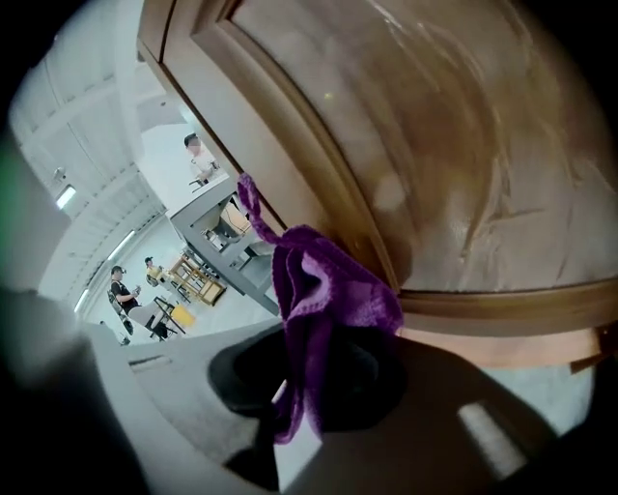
- Quick one: depth of the spot at pixel (182, 217)? No need to be exact.
- approx. 0.53 meters
- Quick one: depth of the spot at pixel (232, 257)? No need to be exact.
- approx. 0.68 meters
- distance from the spot at pixel (232, 257) to the spot at pixel (182, 217)? No need to be exact.
- approx. 0.30 meters
